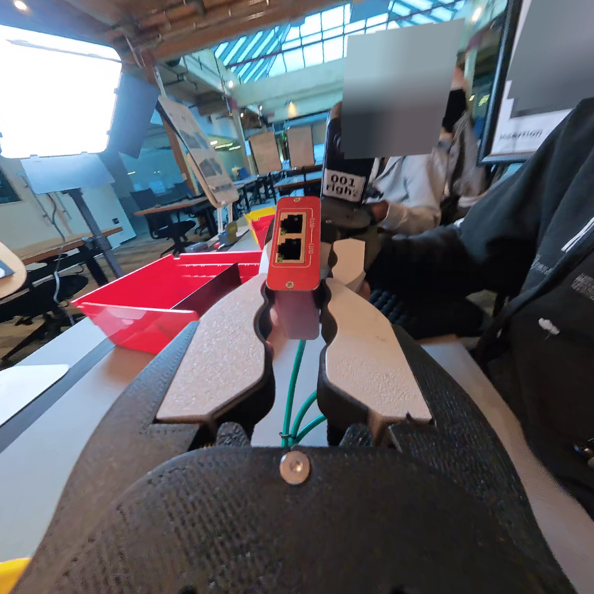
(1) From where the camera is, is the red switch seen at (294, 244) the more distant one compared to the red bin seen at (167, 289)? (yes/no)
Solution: no
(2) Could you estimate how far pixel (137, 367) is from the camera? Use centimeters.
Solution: 39.3 centimeters
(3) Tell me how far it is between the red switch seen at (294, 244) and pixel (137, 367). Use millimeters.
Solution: 394 millimeters
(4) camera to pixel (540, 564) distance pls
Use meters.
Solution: 0.042 meters
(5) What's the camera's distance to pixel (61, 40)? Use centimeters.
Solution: 41.7 centimeters
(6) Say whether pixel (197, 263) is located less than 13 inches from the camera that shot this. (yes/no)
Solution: no
